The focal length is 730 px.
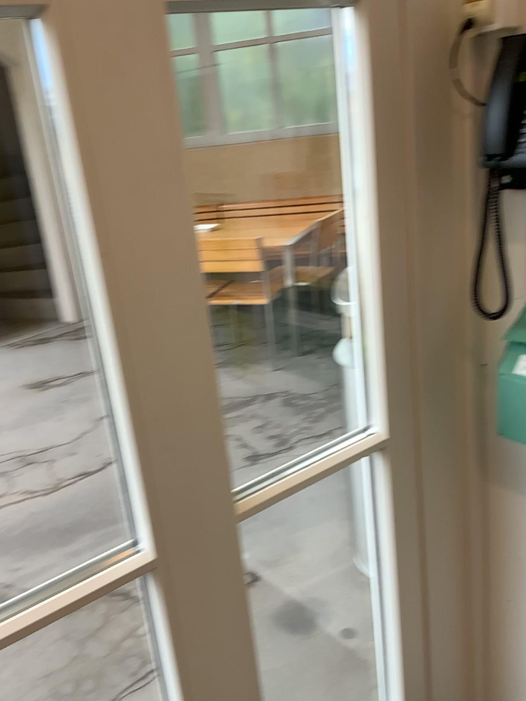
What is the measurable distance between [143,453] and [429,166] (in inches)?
28.5

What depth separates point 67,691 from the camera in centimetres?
211

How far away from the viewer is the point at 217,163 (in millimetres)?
2055

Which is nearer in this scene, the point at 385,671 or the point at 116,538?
the point at 385,671

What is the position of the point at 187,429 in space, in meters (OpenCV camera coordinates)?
(-0.12, 0.12, 1.10)

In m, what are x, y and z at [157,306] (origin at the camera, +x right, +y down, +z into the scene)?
(-0.15, -0.06, 1.03)

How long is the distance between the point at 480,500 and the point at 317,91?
3.18 feet

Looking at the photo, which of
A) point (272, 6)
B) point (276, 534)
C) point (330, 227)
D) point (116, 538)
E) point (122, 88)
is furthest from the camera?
point (116, 538)

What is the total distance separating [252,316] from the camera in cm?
211

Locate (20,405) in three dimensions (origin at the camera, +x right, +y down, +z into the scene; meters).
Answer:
(-1.43, 0.32, 4.24)

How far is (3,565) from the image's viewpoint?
278cm

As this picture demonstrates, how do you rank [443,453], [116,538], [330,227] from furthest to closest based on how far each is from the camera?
[116,538] > [330,227] > [443,453]

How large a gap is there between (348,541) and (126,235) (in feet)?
4.34

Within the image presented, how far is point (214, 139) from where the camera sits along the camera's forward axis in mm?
2011

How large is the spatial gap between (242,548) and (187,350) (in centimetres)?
158

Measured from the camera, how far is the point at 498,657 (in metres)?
1.70

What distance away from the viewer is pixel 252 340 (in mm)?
2135

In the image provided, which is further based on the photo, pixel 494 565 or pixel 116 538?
pixel 116 538

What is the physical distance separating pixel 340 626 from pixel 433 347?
3.75 ft

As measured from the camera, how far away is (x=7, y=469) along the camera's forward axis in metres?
3.51

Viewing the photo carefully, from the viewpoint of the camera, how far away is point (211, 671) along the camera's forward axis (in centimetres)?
123

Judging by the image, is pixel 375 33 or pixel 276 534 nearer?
pixel 375 33

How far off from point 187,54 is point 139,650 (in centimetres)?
178
